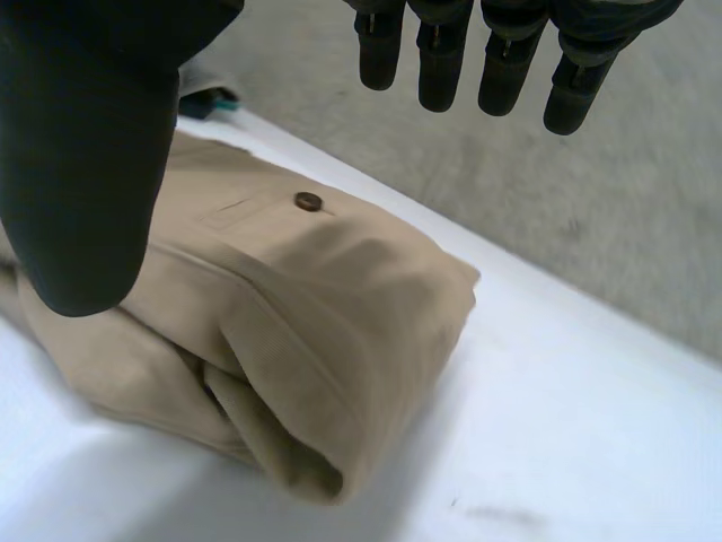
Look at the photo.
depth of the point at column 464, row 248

61.0 centimeters

